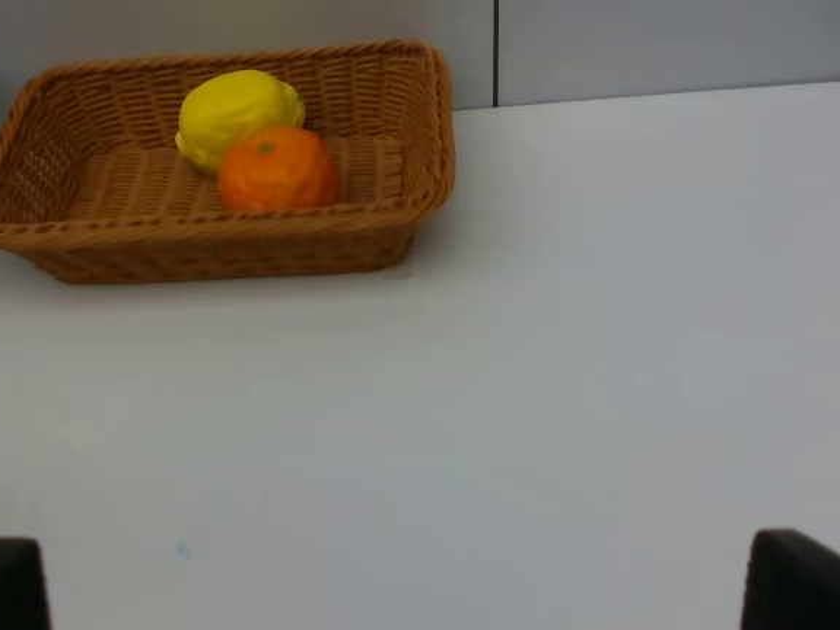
**Question:** What is the remaining forward travel for the fingers to reach the orange? Round it.
**Answer:** 17 inches

**Question:** Estimate the left/right move needed to align the gripper with the orange. Round it.
**Answer:** 2 inches to the left

